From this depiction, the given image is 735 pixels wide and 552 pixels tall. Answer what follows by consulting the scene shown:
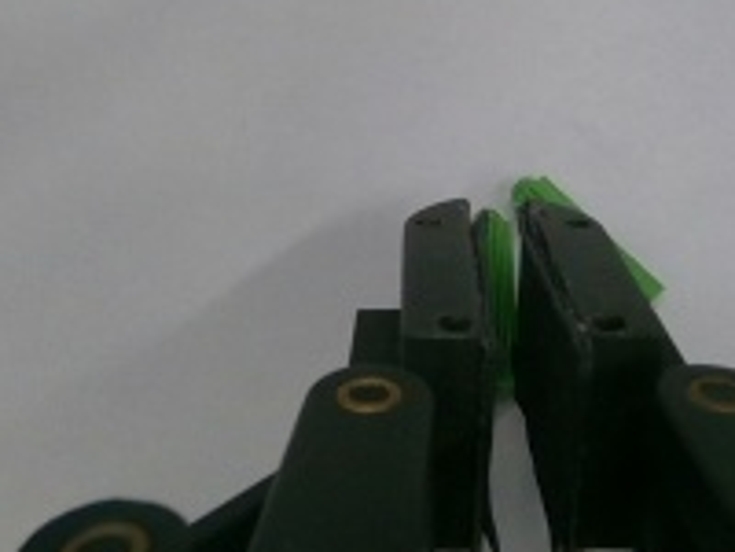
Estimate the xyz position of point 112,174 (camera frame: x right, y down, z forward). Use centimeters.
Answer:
(-3.8, -1.5, 12.0)

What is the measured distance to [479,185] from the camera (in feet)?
0.393

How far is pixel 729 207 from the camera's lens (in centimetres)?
11.9

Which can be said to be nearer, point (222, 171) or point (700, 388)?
point (700, 388)

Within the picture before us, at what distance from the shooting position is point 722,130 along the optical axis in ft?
0.403

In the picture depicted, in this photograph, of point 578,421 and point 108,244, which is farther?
point 108,244

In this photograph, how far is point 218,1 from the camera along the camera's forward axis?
0.421 feet

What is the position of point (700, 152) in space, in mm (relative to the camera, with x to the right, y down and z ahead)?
(52, -19, 122)

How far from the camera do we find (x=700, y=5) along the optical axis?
0.129 meters

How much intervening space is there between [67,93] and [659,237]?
9.3 cm

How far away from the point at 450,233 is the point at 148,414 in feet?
0.160

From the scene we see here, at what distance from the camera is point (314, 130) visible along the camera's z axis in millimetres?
122

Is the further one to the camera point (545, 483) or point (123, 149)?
point (123, 149)

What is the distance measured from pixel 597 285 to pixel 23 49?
0.096m

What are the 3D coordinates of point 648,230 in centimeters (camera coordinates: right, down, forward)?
(4.3, -0.7, 11.8)

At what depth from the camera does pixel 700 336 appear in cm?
11.3

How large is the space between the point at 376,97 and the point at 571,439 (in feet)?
0.216

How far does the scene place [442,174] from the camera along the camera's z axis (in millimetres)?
120

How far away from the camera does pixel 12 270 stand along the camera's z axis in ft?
0.379

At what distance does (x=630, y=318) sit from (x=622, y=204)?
0.156ft

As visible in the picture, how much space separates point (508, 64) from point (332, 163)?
3.3cm
